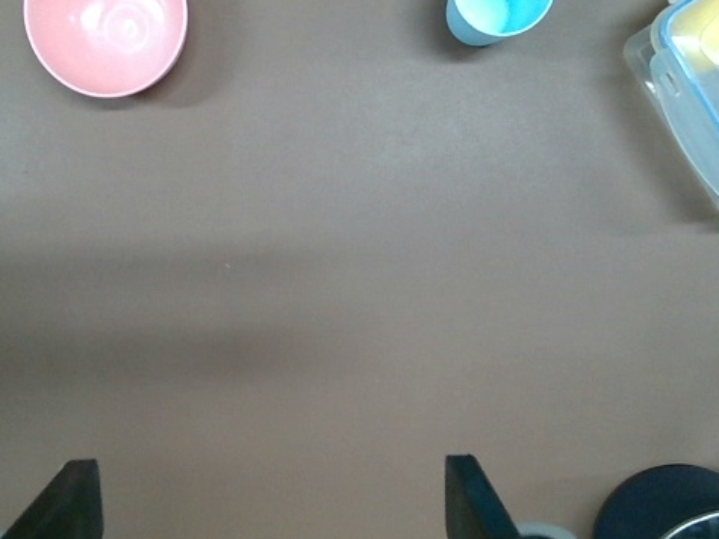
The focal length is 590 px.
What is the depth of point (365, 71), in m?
0.520
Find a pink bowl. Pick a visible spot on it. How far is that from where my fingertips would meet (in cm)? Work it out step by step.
Where the fingertips would meet: pixel (275, 464), depth ≈ 16.4 cm
Pink bowl: pixel (106, 14), depth ≈ 50.7 cm
Forward = object depth - fingertip depth = 50.7 - 16.4 = 34.3 cm
Right of the fingertips ≈ -17.0 cm
Down from the fingertips ≈ -26.6 cm
Distance = √(forward² + right² + down²) = √(34.3² + (-17.0)² + (-26.6)²) = 46.6 cm
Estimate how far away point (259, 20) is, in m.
0.518
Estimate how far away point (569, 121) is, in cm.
51.9
